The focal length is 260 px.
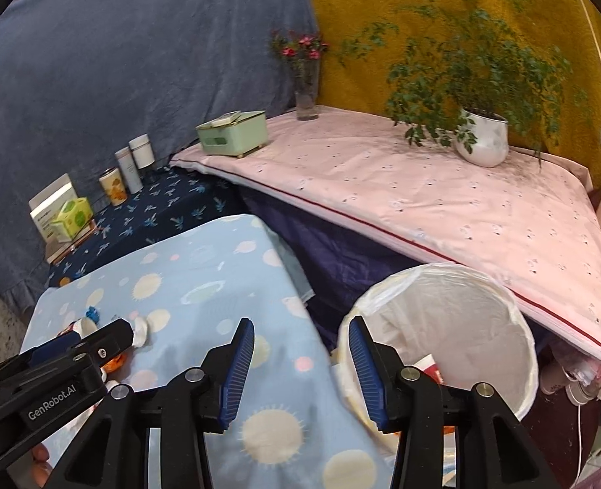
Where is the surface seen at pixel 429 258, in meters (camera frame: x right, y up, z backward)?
(0.186, -0.018, -0.343)

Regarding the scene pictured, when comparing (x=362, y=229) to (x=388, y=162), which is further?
(x=388, y=162)

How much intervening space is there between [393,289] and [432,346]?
0.18m

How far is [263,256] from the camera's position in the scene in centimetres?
42.0

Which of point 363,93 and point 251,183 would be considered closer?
point 251,183

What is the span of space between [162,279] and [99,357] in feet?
1.10

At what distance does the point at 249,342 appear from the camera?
4.26 inches

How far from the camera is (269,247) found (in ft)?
1.45

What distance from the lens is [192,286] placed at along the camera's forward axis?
1.252 feet

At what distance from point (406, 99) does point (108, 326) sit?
62.5 centimetres

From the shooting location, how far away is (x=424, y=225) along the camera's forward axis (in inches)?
14.52

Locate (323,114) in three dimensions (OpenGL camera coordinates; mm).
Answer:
(107, 614, -1115)

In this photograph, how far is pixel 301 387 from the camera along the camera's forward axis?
24.2cm

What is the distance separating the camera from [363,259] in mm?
708

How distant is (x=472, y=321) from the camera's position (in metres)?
0.31

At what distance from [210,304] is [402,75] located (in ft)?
1.99

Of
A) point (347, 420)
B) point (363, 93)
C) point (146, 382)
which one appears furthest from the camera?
point (363, 93)
